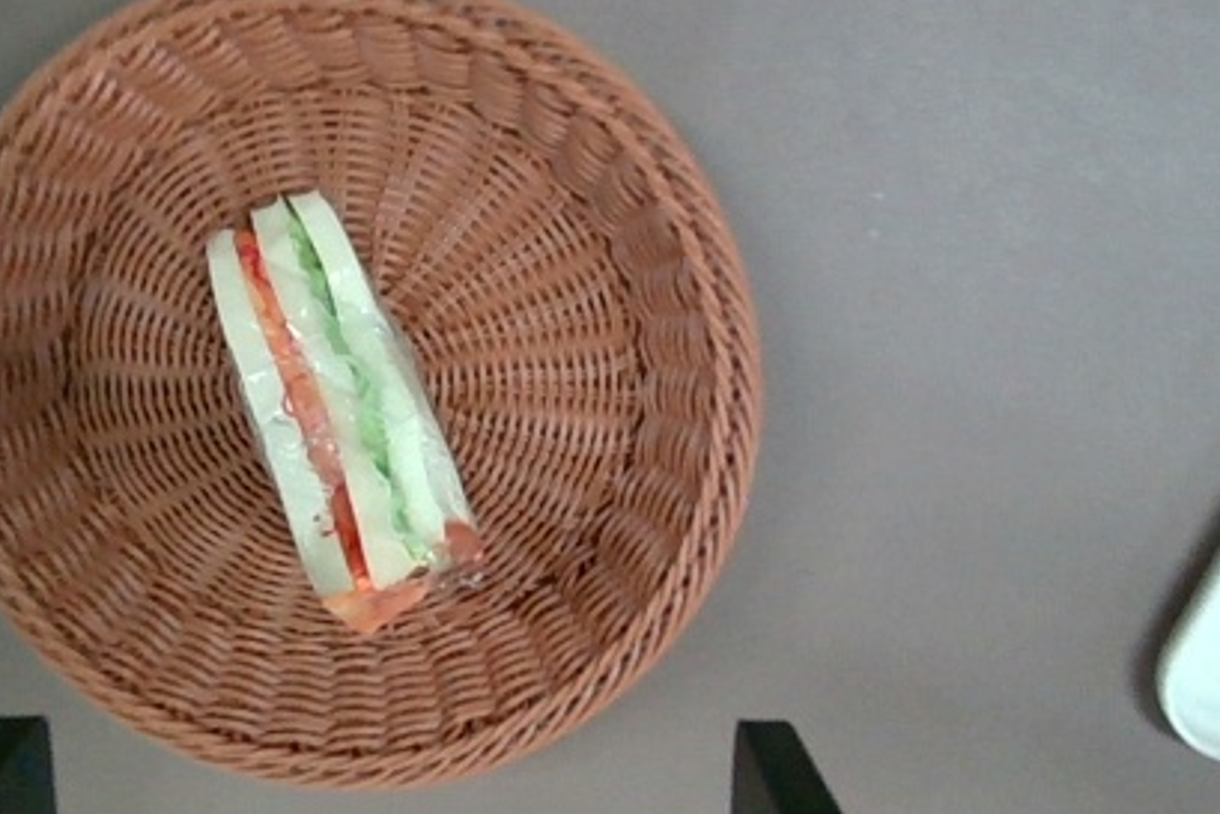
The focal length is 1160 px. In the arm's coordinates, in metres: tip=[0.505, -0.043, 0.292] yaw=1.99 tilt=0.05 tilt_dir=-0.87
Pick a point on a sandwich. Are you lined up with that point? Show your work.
Sandwich: pixel (338, 421)
Spot straight below the gripper: (485, 377)
Gap right in the image ≈ -0.041 m
Gap up in the image ≈ 0.002 m
Image right, in the arm's axes = (cos(yaw), sin(yaw)) = (cos(1.99), sin(1.99)) = (-0.407, 0.913)
Image up, in the arm's axes = (-sin(yaw), cos(yaw)) = (-0.913, -0.407)
Move = gap right × image right + gap up × image up = -0.041 × (-0.407, 0.913) + 0.002 × (-0.913, -0.407) = (0.015, -0.038) m
Target = tip + move = (0.505, -0.043) + (0.015, -0.038) = (0.520, -0.081) m
Distance to move = √(0.015² + (-0.038)²) = 0.041 m
Lined up (within 0.02 m)? 0.041 ≥ 0.02, so no
